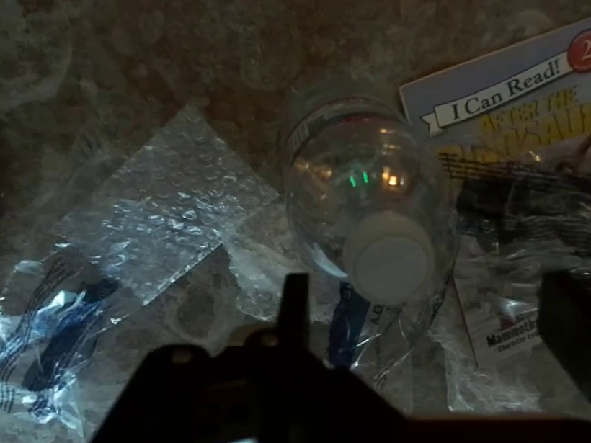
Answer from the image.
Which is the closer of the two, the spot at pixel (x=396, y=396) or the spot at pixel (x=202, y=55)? the spot at pixel (x=202, y=55)
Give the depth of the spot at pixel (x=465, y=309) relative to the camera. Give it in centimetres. 38.9 cm
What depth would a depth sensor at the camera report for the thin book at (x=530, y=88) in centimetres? 33.4 cm
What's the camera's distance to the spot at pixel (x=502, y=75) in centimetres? 32.9 cm
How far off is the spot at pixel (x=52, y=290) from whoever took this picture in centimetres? 36.7 cm
